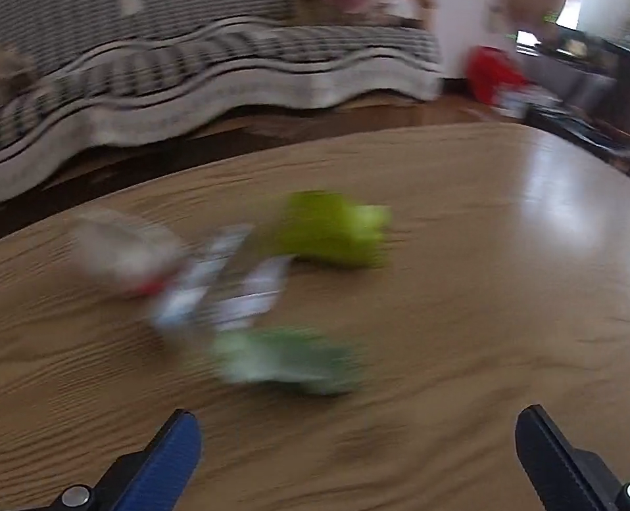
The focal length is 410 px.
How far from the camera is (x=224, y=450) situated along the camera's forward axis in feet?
0.67

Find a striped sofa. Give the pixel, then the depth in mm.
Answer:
(169,57), 931 mm

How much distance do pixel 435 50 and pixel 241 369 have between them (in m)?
1.30

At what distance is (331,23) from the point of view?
4.172 ft

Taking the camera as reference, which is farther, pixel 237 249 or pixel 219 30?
pixel 219 30

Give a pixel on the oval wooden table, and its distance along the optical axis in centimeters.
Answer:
(484, 266), 32.3 centimeters

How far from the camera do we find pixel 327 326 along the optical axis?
27.5cm

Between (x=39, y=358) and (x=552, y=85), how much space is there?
2976 mm

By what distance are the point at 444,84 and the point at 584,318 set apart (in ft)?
7.54

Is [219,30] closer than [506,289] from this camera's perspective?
No

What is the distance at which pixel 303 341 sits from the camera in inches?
9.33

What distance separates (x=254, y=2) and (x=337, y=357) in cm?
151.5

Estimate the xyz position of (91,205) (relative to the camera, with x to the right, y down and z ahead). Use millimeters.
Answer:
(-261, -64, 418)

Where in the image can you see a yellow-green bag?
(336, 228)

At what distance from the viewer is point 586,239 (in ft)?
1.18

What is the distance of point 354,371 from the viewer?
0.24 metres

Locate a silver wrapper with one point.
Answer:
(197, 280)

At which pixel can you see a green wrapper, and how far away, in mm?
[286, 363], 225 mm

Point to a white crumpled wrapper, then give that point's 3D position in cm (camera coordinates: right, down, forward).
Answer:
(122, 254), at (-14.2, -0.4, 27.5)

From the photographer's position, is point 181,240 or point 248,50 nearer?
point 181,240

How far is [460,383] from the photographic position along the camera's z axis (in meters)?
0.23

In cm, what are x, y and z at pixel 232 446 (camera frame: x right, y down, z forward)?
(-4.9, 10.6, 20.7)

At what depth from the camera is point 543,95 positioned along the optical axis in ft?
7.28
